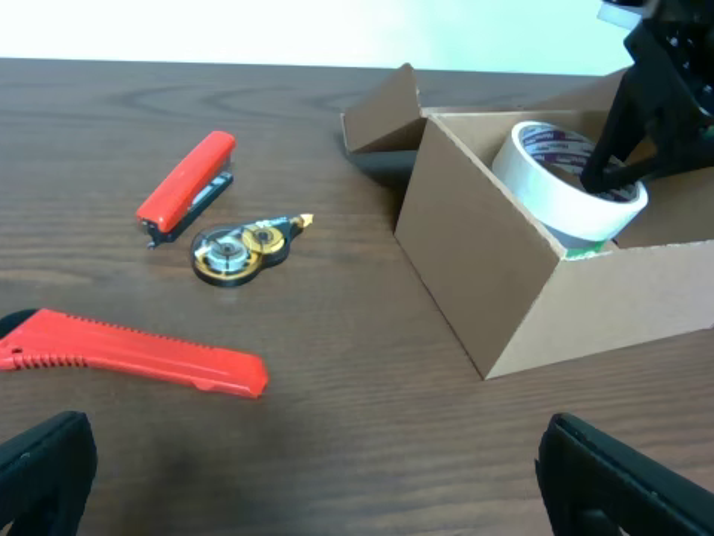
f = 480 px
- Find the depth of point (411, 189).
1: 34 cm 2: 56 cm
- 1
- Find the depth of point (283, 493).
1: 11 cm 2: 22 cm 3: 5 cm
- 2
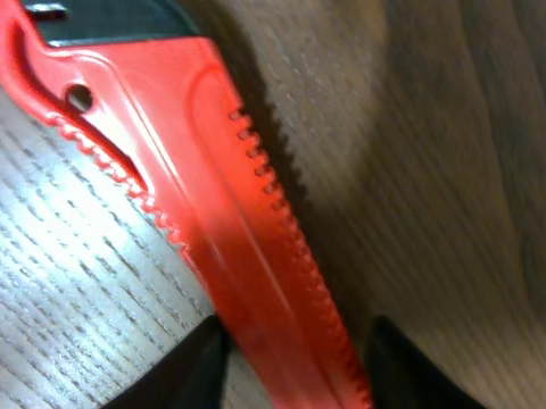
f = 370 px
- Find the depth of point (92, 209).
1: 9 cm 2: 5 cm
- 1
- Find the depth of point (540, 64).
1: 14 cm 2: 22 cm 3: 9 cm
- 3
